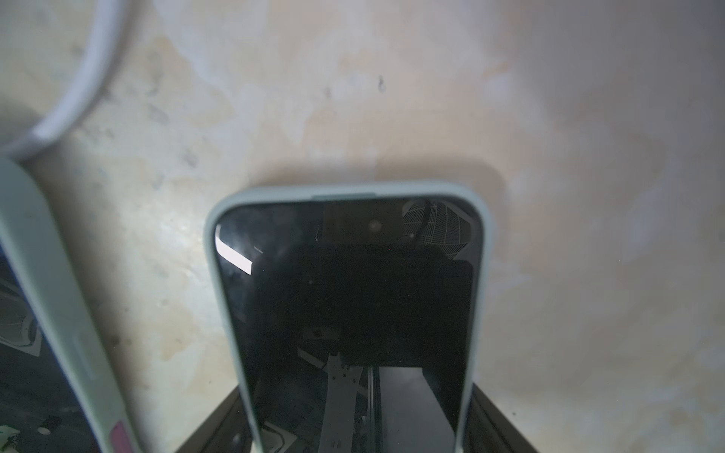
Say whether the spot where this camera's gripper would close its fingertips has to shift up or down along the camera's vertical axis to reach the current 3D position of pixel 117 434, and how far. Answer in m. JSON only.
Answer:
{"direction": "down", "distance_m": 0.018}

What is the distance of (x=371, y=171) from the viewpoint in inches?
2.72

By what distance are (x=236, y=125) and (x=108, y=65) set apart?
3.0 centimetres

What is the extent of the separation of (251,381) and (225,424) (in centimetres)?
1.1

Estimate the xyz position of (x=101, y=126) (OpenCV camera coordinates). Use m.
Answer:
(-0.065, -0.027, 0.064)

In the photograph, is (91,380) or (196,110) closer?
(196,110)

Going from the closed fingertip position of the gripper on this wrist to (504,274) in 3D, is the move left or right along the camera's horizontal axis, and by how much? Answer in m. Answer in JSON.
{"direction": "right", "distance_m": 0.046}

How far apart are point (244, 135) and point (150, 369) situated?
87 mm

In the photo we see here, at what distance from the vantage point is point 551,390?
0.097 meters

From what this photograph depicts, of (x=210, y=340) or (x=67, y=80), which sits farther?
(x=210, y=340)

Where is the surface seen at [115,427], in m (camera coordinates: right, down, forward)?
(-0.091, 0.065, 0.094)

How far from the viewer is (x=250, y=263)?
0.217 ft

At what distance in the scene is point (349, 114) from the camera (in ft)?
0.211

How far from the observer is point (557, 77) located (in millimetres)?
63

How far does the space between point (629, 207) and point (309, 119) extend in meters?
0.094

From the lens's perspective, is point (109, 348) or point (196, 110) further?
point (109, 348)

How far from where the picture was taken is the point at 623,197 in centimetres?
7.3

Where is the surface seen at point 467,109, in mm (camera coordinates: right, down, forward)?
(28, -31, 64)

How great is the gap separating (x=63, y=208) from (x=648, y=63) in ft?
0.516

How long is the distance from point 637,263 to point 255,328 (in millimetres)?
118

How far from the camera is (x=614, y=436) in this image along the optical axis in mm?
105

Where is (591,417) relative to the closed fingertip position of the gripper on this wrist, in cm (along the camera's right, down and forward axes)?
(9.3, 1.6, 0.7)

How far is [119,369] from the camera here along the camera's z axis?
0.092 meters

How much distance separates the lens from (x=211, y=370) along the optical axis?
92mm

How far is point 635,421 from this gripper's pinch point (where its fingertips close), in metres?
0.114
